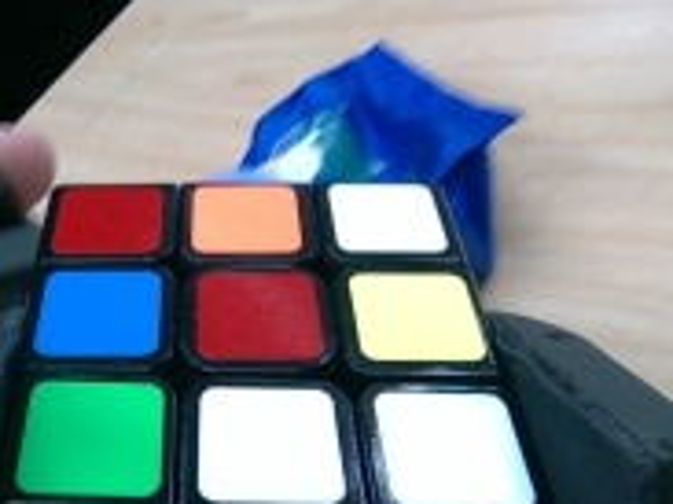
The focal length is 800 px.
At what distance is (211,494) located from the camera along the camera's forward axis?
0.076m

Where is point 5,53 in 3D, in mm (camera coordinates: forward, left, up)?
(960, 411, 250)

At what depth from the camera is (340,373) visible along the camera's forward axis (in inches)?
3.56

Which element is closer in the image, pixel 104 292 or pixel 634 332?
pixel 104 292

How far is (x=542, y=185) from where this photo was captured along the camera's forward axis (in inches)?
10.97

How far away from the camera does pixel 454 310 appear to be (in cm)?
9.9

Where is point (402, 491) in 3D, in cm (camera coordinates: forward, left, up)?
(8.0, -0.6, -2.4)

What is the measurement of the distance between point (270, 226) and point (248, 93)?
298 mm

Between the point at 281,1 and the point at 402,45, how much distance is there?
10.8 centimetres

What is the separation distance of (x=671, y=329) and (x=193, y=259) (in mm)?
165

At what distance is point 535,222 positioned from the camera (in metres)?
0.269

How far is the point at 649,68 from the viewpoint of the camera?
30.0 cm

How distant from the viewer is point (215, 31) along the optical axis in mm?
454

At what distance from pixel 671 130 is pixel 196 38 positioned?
0.273 meters

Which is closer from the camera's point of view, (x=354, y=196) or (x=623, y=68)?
(x=354, y=196)

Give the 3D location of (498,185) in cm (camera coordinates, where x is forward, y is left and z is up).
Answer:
(28.6, -5.3, 2.1)

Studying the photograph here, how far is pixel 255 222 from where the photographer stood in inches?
4.20

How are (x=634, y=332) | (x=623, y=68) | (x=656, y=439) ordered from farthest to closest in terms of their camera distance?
(x=623, y=68), (x=634, y=332), (x=656, y=439)

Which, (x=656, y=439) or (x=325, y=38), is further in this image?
(x=325, y=38)

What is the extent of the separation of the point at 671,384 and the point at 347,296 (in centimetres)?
14.5

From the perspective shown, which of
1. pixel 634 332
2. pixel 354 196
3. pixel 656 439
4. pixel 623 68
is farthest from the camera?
pixel 623 68

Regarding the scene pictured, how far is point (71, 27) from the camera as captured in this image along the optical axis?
1040 millimetres

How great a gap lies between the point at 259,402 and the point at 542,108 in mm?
243
